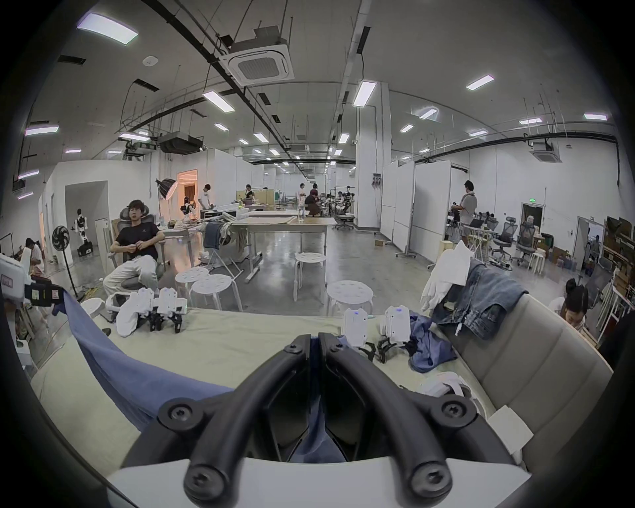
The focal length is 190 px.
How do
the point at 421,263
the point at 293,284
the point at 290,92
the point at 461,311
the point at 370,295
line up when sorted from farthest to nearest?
the point at 290,92, the point at 421,263, the point at 293,284, the point at 370,295, the point at 461,311

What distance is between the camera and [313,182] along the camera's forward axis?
22.605 feet

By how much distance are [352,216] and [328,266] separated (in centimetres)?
376.9

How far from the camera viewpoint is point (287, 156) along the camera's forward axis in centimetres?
666.9

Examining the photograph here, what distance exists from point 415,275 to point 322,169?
5.656 m

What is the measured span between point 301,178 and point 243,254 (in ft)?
17.276

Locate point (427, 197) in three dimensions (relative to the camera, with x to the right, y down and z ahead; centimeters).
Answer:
(195.4, -102.3, 290.7)

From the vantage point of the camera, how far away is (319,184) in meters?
6.945

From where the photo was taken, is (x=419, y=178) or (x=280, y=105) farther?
(x=280, y=105)

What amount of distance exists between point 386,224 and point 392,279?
2622 mm

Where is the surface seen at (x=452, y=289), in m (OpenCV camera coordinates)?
(0.542, 0.143, 0.622)

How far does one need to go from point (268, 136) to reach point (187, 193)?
3.916m

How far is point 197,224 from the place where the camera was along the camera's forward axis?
2.233 metres

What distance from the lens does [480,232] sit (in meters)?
2.876

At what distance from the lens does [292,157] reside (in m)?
6.710

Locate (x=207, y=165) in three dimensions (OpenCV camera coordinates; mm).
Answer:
(-4029, -3237, 5619)

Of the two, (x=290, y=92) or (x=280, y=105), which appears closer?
(x=290, y=92)

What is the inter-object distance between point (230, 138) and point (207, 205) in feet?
10.722

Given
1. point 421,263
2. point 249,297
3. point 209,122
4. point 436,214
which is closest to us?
point 249,297

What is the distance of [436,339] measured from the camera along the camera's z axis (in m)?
0.637

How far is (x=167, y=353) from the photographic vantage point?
1.786 ft

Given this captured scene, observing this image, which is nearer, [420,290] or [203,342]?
[203,342]

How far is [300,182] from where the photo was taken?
6.919 metres
